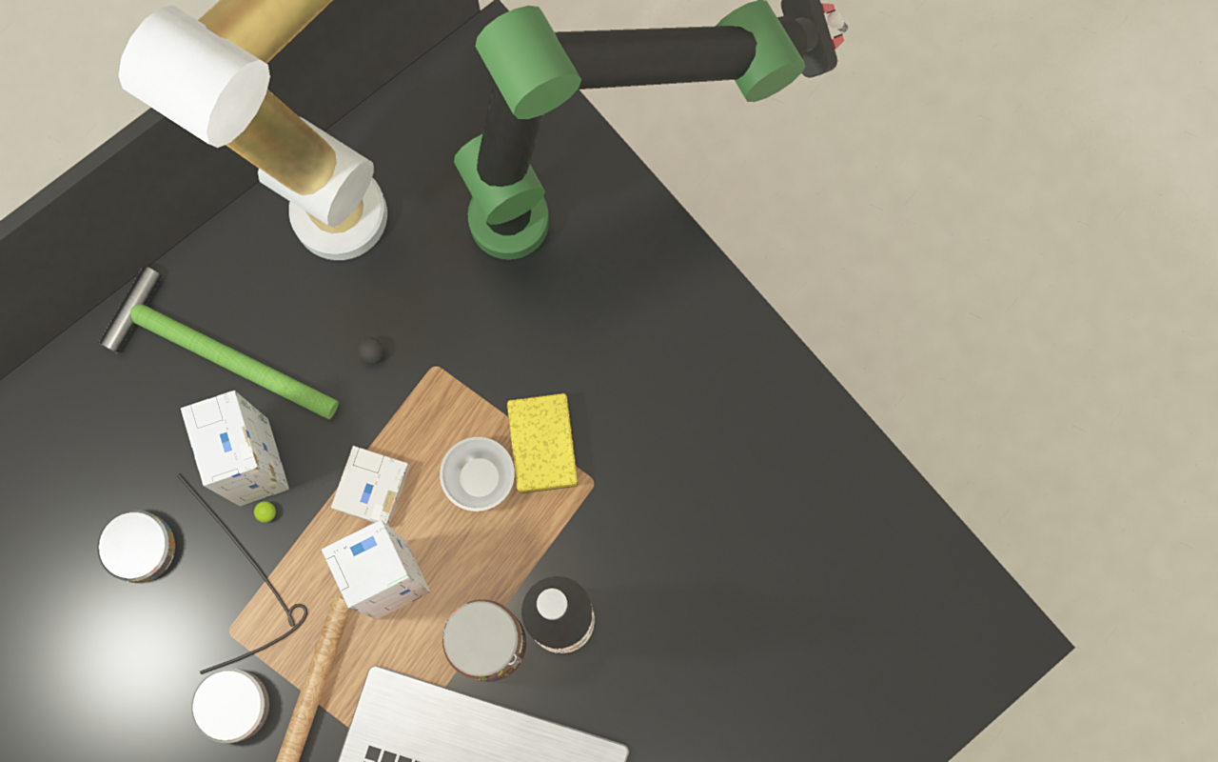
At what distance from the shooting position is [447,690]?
6.014ft

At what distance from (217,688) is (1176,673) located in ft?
5.41

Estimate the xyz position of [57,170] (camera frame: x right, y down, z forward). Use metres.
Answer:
(-1.009, -0.386, 2.855)

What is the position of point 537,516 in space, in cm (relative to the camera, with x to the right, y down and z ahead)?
(-8.7, 16.4, 188.8)

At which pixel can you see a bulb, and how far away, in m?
(836, 22), 1.889 m

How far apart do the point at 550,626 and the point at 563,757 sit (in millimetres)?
259

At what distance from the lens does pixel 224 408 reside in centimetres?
174.5

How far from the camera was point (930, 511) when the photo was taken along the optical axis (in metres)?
1.89

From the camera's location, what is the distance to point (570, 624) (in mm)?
1640

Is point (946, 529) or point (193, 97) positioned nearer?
point (193, 97)

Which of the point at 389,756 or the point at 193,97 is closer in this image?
the point at 193,97

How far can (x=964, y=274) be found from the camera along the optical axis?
2798 mm

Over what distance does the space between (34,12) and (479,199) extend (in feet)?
5.08

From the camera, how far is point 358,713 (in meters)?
1.83

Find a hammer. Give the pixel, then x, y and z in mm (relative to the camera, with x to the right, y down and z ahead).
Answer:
[204,346], at (-496, -43, 1910)

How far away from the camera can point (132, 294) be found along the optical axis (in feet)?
6.31

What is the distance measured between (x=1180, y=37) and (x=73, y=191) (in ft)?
6.67

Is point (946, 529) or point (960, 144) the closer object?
point (946, 529)

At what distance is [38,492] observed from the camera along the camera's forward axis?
6.231 ft
